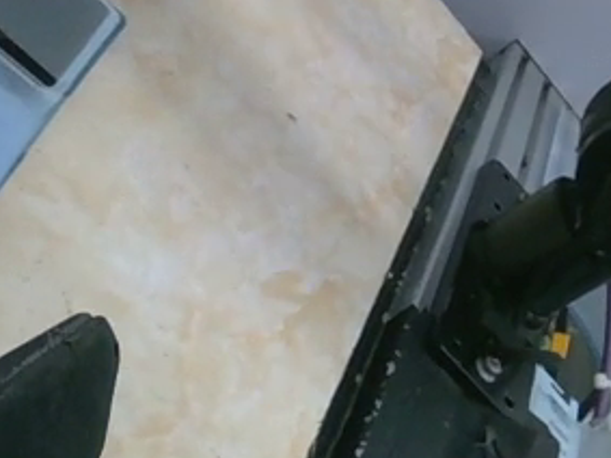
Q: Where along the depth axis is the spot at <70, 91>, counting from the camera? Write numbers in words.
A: Thirty-five centimetres.
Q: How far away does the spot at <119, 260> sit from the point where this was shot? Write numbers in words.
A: Thirty-four centimetres.
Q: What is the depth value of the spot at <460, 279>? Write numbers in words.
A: Forty-nine centimetres.
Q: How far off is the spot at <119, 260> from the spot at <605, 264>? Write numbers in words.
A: Twenty-five centimetres.
